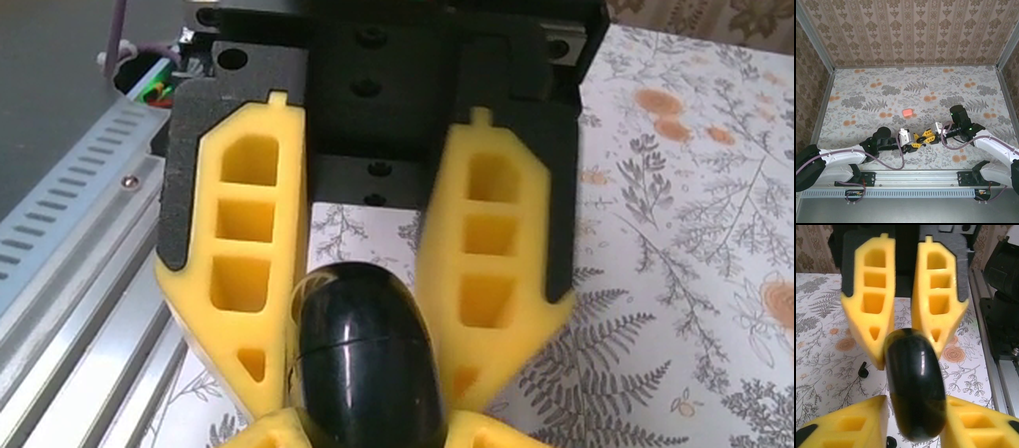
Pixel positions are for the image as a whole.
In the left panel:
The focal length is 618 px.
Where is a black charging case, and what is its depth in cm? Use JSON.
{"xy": [361, 406], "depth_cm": 8.3}
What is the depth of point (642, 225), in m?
0.392
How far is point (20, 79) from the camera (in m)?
0.444
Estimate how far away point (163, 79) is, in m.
0.470
